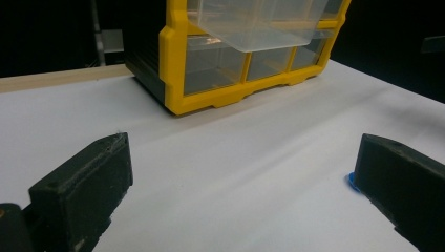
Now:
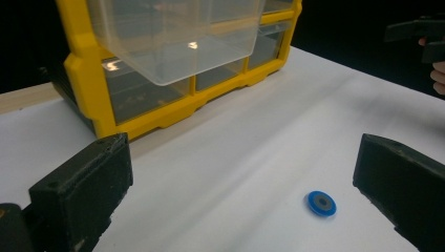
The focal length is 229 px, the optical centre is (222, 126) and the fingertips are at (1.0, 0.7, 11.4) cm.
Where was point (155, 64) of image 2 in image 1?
[233, 36]
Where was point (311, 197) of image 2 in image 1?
[351, 177]
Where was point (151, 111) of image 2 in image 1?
[209, 90]
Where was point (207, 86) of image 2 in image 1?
[255, 78]
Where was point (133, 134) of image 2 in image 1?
[192, 108]
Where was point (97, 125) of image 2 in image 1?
[169, 92]
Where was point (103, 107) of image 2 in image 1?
[179, 75]
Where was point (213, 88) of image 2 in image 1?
[260, 81]
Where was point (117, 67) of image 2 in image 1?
[195, 44]
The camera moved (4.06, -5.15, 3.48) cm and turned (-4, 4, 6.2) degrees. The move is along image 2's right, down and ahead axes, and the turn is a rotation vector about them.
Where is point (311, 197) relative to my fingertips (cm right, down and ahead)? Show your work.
In image 1: (351, 177)
Lens distortion: small
With the camera's turn undone = (351, 177) rotated by (4, -4, -6.2) degrees = (333, 146)
Disparity in y = 146 - 197 = -51 px
Pixels from centre = 146 - 126 = 20 px
Depth = (focal length * move down - pixels from centre * move ahead) / disparity = (229 * (-5.15) - 20 * 3.48) / (-51) = (-1179.35 - 69.6) / (-51) = -1248.95 / (-51) = 24.5 cm
Right of the camera = (x - centre x) * depth / focal length = (311 - 222) * 24.5 / 229 = 9.5 cm
Down from the camera = (y - centre y) * depth / focal length = (197 - 126) * 24.5 / 229 = 7.6 cm
From the fingertips = (right, down, depth) - fingertips = (9.5, 7.6, 24.5) - (1.0, 0.7, 11.4) = (8.5, 6.9, 13.1) cm
Between the fingers? no
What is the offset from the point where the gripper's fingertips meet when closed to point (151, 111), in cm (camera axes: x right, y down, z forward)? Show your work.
In image 1: (209, 90)
Lens distortion: small
With the camera's turn undone = (209, 90) rotated by (4, -4, -6.2) degrees = (188, 76)
Disparity in x = 188 - 151 = 37 px
Pixels from centre = 188 - 222 = -34 px
Depth = (focal length * move right - pixels from centre * move ahead) / disparity = (229 * 4.06 - (-34) * 3.48) / 37 = (929.74 - (-118.32)) / 37 = 1048.06 / 37 = 28.3 cm
Right of the camera = (x - centre x) * depth / focal length = (151 - 222) * 28.3 / 229 = -8.8 cm
Down from the camera = (y - centre y) * depth / focal length = (111 - 126) * 28.3 / 229 = -1.9 cm
From the fingertips = (right, down, depth) - fingertips = (-8.8, -1.9, 28.3) - (1.0, 0.7, 11.4) = (-9.8, -2.6, 16.9) cm
Between the fingers? no
